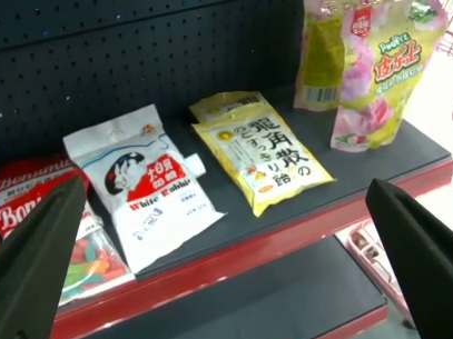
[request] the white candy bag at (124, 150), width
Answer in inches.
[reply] 4.8 inches
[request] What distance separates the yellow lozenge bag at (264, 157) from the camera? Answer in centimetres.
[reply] 52.1 centimetres
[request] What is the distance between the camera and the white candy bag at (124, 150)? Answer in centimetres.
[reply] 50.2 centimetres
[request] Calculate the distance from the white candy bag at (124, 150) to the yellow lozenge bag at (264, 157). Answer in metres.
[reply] 0.196 metres
